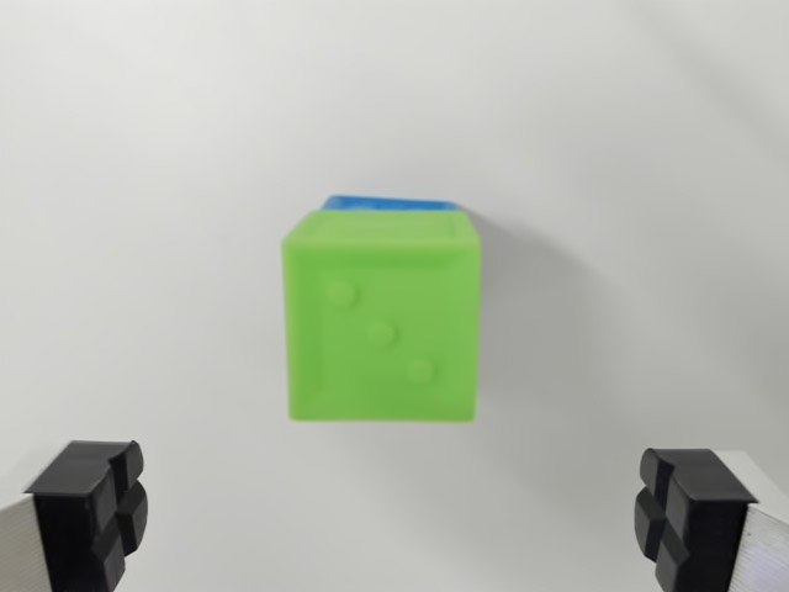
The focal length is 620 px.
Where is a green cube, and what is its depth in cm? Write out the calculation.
Position in the image: (379, 318)
Opposite edges: (285, 313), (479, 314)
Span in pixels = √((479 − 285)² + (314 − 313)²) = 194 px
True span ≈ 5.3 cm
Depth = focal length × true span ÷ span in pixels = 620 × 5.3 ÷ 194 = 16.9 cm
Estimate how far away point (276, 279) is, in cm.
27.4
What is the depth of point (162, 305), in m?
0.276
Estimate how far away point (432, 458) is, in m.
0.298
